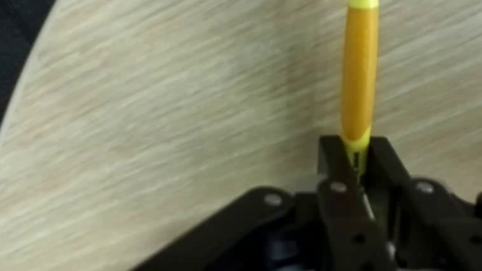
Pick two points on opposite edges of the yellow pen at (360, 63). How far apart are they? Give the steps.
Real size ~ 1.0 cm
Endpoints: (343, 62), (376, 64)
Size in pixels = sqrt((376 - 343)**2 + (64 - 62)**2) = 33 px
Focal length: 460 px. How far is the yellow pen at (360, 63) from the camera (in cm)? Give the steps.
Depth = focal length * real size / size in pixels = 460 * 1.0 / 33 = 13.9 cm
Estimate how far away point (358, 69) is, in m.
0.146
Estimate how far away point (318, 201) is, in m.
0.122
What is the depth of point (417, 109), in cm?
18.1
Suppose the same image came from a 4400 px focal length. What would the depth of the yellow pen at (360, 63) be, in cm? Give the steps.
Depth = focal length * real size / size in pixels = 4400 * 1.0 / 33 = 133.3 cm
